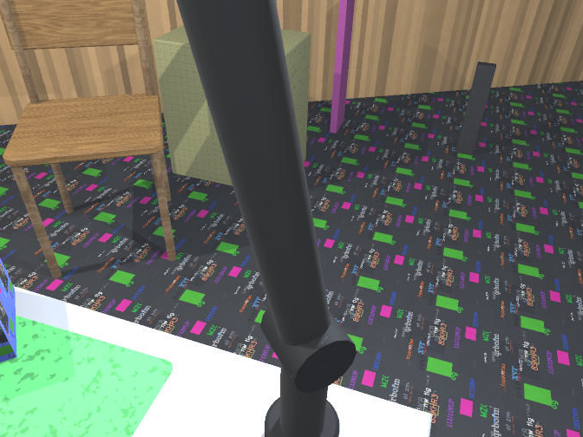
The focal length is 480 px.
Tell me the distance from the viewpoint to the spot at pixel column 25, row 71. Answer in m.
Answer:
~1.58 m
Tell me the distance from the viewpoint to the spot at pixel column 558, row 304. Answer in m.
Answer:
~1.56 m
Tell me the distance from the viewpoint to the spot at pixel column 285, row 346. Answer in m.
Answer:
~0.38 m
Tell me the distance from the viewpoint to the spot at pixel column 320, row 412. Answer in m.
Answer:
~0.44 m
Tell me the distance from the viewpoint to the spot at pixel column 540, row 332. Answer in m.
Answer:
~1.47 m
